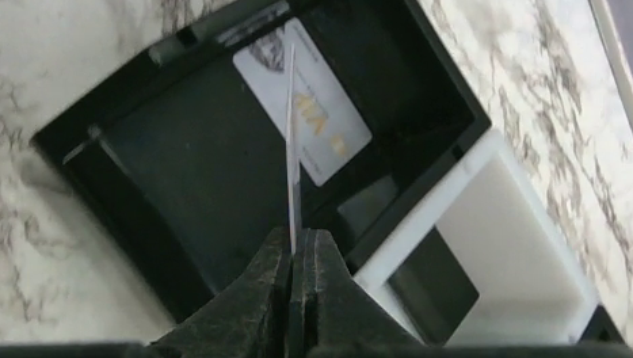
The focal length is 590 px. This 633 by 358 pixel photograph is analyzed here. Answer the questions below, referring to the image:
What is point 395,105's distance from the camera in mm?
335

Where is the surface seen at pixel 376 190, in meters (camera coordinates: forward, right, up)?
(0.300, 0.031, -0.006)

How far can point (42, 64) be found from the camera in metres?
0.27

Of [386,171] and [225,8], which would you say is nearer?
[225,8]

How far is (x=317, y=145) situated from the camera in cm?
33.7

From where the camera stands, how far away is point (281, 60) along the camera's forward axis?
33.4cm

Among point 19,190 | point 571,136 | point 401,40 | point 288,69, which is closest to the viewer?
point 19,190

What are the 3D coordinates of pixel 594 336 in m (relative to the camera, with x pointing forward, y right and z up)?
(0.322, 0.154, -0.087)

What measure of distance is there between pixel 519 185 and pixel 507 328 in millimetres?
90

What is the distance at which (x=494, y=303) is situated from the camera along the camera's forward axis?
1.206 feet

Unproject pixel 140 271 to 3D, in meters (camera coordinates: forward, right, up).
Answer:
(0.245, -0.073, -0.038)

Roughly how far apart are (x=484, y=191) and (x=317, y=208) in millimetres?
93

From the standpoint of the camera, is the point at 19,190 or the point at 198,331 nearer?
the point at 198,331

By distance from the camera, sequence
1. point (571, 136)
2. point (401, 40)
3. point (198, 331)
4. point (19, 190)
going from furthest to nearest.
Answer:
point (571, 136), point (401, 40), point (19, 190), point (198, 331)

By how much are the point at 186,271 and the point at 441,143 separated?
0.14 m

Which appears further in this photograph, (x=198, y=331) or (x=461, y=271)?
(x=461, y=271)

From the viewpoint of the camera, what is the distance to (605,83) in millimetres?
524

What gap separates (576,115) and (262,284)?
1.490 ft

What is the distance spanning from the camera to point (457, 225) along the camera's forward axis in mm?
357

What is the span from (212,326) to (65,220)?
20.1 centimetres

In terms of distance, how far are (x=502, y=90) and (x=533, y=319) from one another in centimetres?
18.3

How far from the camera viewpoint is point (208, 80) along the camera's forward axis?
30.8 centimetres

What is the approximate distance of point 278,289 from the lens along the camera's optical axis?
0.339ft
